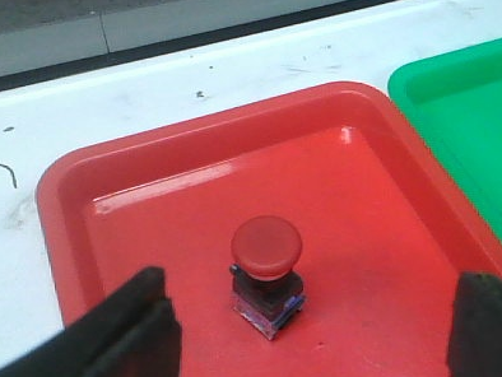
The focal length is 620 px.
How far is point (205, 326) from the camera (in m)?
0.383
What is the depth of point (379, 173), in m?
0.471
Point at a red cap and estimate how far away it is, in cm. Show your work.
Location: (265, 246)
Endpoints: (236, 262), (297, 231)
Size in the image = sqrt((297 - 236)**2 + (262 - 231)**2) = 68 px
Actual size ~ 3.7 cm
Depth = focal length * actual size / size in the image = 620 * 3.7 / 68 = 33.7 cm
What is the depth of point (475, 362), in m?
0.104
